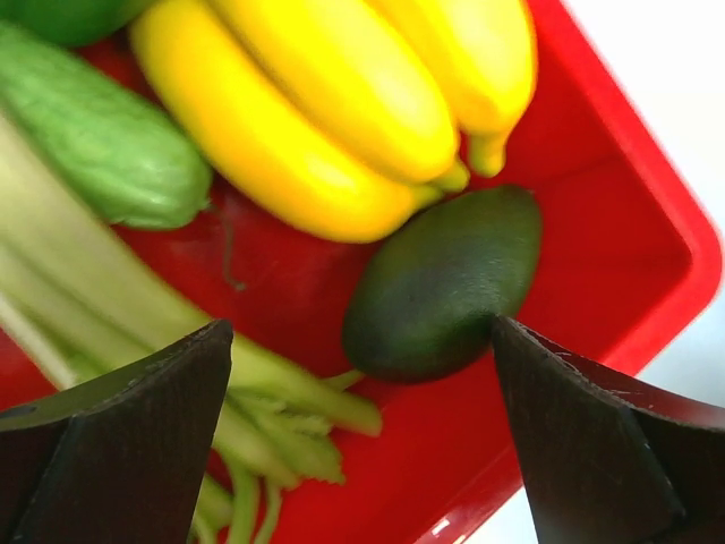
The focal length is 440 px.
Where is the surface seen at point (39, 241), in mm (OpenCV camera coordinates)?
(-98, -10, 131)

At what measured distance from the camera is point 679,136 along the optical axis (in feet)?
0.764

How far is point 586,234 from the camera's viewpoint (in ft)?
0.548

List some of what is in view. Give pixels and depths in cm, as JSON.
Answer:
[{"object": "tray", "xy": [634, 238], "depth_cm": 15.5}, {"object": "dark avocado", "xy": [442, 283], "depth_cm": 14.0}]

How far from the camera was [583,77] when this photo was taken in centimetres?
14.3

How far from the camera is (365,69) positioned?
0.404 feet

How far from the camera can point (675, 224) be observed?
14.4 cm

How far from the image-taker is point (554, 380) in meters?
0.100

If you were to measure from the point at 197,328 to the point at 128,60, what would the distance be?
0.109 m

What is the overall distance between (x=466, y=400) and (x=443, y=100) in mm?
103

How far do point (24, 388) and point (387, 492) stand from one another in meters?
0.142

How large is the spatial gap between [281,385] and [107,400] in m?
0.080

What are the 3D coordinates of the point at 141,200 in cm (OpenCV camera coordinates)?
(-7.2, -2.4, 14.0)

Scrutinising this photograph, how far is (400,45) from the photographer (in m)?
0.125

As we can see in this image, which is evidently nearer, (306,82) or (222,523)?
(306,82)

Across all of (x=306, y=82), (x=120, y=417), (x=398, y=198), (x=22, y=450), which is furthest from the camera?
(x=398, y=198)

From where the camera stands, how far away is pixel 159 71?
0.439 feet

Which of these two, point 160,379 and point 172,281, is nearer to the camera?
point 160,379
